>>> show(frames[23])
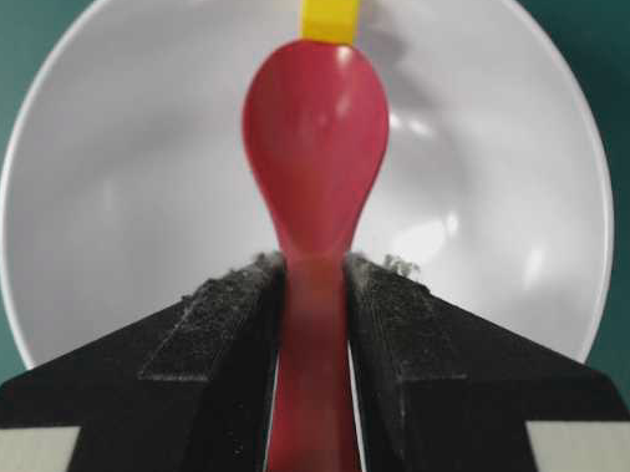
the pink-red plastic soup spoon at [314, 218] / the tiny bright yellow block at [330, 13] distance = 6.0 cm
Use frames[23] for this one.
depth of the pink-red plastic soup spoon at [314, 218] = 17.8 cm
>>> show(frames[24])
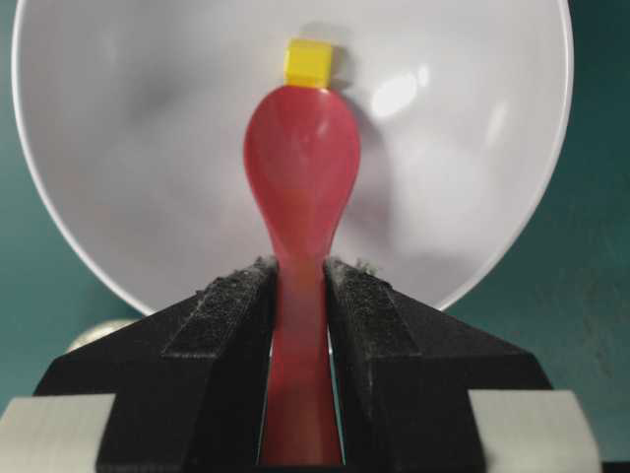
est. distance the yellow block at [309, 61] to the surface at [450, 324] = 12.9 cm
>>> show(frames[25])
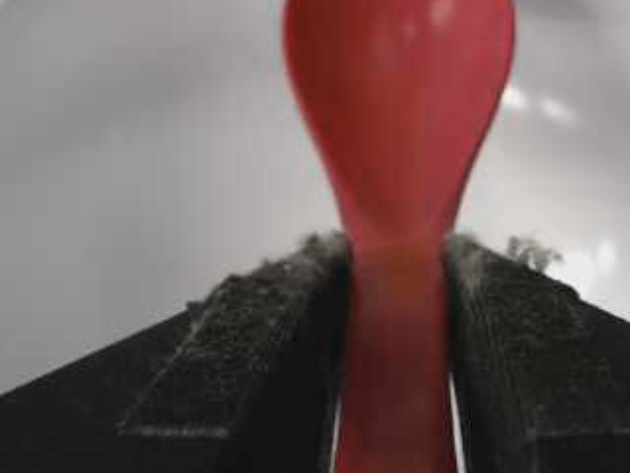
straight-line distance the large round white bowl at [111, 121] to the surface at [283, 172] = 3.6 cm
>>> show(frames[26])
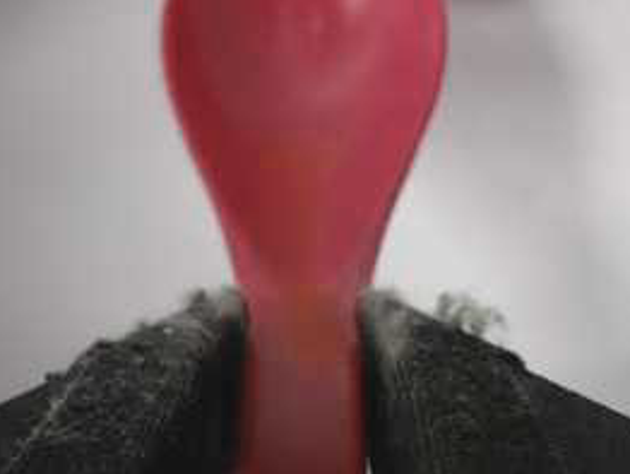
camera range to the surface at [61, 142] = 24.0 cm
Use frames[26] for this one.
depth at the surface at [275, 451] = 15.7 cm
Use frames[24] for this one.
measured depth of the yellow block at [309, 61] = 20.8 cm
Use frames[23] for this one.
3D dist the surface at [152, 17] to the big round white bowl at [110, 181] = 4.8 cm
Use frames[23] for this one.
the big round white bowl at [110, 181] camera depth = 23.1 cm
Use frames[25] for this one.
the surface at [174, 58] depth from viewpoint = 24.5 cm
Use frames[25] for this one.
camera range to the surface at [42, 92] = 23.0 cm
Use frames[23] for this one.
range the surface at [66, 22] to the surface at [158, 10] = 7.7 cm
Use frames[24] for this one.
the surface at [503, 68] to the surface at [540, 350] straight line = 11.2 cm
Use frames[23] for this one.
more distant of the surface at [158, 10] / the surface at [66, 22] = the surface at [66, 22]
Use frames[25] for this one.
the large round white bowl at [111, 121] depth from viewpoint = 24.2 cm
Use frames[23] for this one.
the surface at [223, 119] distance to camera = 24.6 cm
